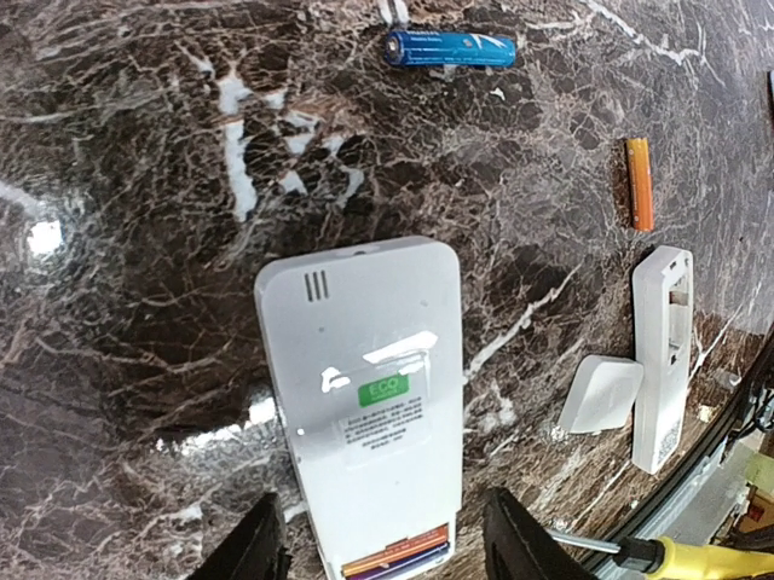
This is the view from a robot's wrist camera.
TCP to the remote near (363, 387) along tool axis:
1.0 in
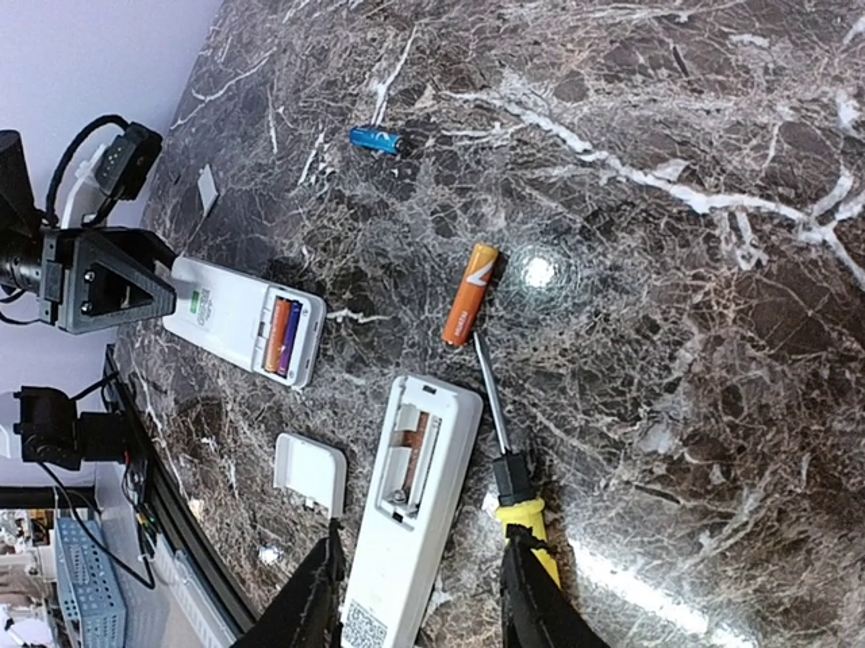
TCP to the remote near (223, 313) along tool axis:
7.4 in
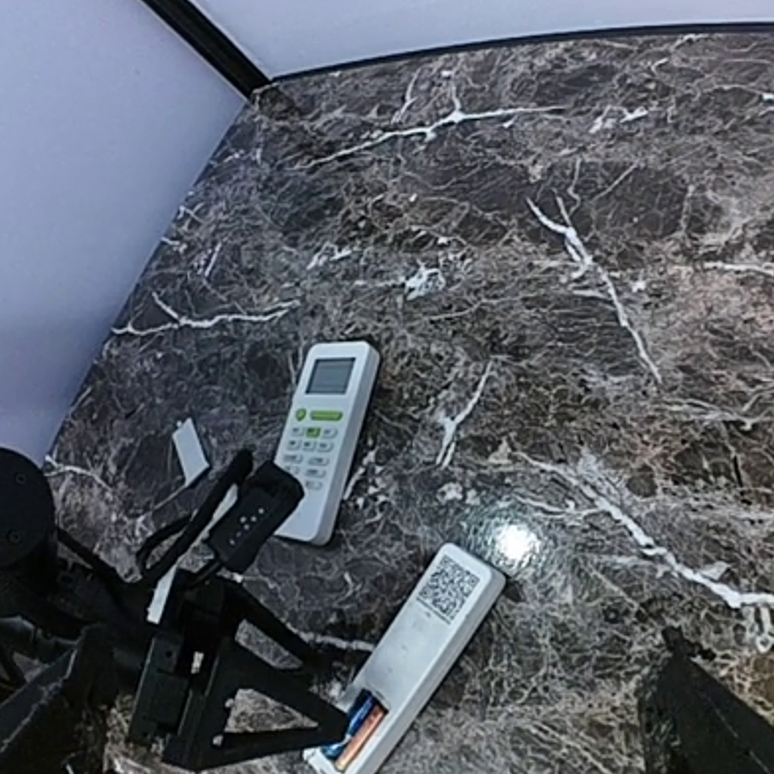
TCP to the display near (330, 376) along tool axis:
13.5 in
